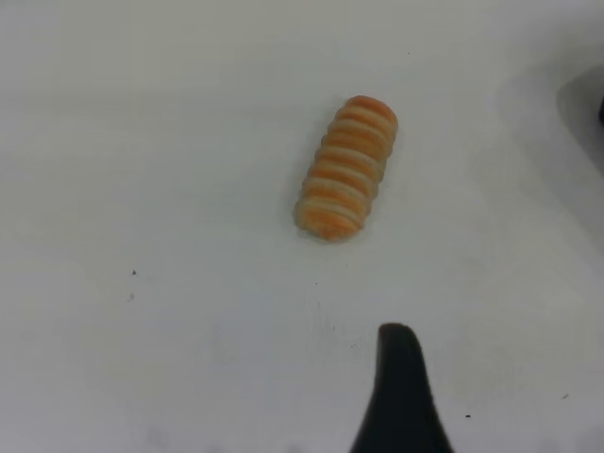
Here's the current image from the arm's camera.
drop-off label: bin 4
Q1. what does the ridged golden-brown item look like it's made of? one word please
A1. bread

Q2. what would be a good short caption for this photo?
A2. ridged bread roll on a white surface

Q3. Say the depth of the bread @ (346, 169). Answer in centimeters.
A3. around 50.6 cm

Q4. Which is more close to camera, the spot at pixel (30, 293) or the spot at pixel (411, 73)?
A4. the spot at pixel (30, 293)

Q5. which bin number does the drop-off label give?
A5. bin 4

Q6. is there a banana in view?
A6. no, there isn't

